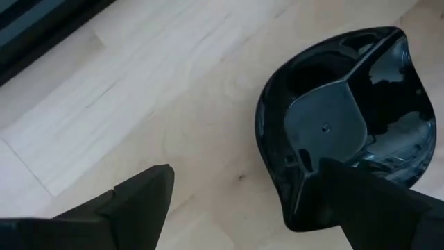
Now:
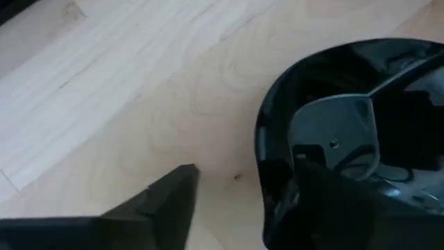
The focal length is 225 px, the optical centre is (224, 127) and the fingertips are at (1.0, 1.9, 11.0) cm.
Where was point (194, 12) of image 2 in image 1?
[197, 38]
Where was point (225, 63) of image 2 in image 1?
[225, 80]
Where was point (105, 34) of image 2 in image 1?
[122, 60]
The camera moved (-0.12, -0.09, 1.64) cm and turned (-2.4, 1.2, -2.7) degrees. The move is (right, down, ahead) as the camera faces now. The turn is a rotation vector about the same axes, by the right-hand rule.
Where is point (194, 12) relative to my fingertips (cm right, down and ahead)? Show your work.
Match in image 1: (197, 38)
Lens distortion: small
With the camera's turn undone = (197, 38) rotated by (2.4, -1.2, 2.7) degrees = (196, 25)
Shift in y = 25 - 12 = 13 px
Pixels from centre = 25 - 127 = -102 px
Depth = (focal length · move down - pixels from centre · move ahead) / shift = (225 · (-0.09) - (-102) · 1.64) / 13 = (-20.25 - (-167.28)) / 13 = 147.03 / 13 = 11.3 cm
Right of the camera = (x - centre x) · depth / focal length = (194 - 224) · 11.3 / 225 = -1.5 cm
Down from the camera = (y - centre y) · depth / focal length = (12 - 127) · 11.3 / 225 = -5.8 cm
From the fingertips = (right, down, depth) - fingertips = (-1.5, -5.8, 11.3) - (1.0, 1.9, 11.0) = (-2.5, -7.7, 0.3) cm
Is that point where the fingertips would close? no
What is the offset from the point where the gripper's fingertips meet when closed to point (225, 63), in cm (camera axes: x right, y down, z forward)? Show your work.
Match in image 1: (225, 80)
Lens distortion: small
With the camera's turn undone = (225, 80) rotated by (2.4, -1.2, 2.7) degrees = (223, 70)
Shift in y = 70 - 63 = 7 px, too small to triangulate
Depth by eye ≈ 10.9 cm
Right of the camera = (x - centre x) · depth / focal length = (225 - 224) · 10.9 / 225 = 0.0 cm
Down from the camera = (y - centre y) · depth / focal length = (63 - 127) · 10.9 / 225 = -3.1 cm
From the fingertips = (right, down, depth) - fingertips = (0.0, -3.1, 10.9) - (1.0, 1.9, 11.0) = (-1.0, -5.0, -0.1) cm
Is that point where the fingertips would close? no
